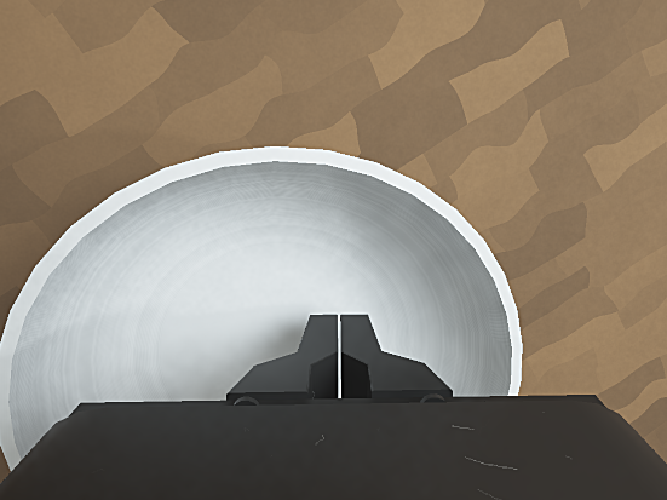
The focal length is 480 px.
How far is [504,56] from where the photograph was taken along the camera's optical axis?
0.449ft

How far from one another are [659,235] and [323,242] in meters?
0.12

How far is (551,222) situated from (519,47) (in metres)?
0.06

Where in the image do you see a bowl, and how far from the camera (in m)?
[248, 287], 0.139 m

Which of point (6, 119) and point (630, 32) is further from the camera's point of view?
point (630, 32)

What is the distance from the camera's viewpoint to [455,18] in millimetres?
132

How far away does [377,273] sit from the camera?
14.2cm

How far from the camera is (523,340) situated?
6.57 inches

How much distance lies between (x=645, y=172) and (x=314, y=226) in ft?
0.37

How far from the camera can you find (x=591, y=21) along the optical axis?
5.44 inches

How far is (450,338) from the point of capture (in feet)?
0.47

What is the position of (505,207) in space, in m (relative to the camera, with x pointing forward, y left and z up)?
(0.151, -0.055, 0.013)

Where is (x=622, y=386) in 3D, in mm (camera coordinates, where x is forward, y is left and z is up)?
(182, -113, -53)

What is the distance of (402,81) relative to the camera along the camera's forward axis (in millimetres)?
134

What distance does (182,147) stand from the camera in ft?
0.42

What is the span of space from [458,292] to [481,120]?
2.03 inches
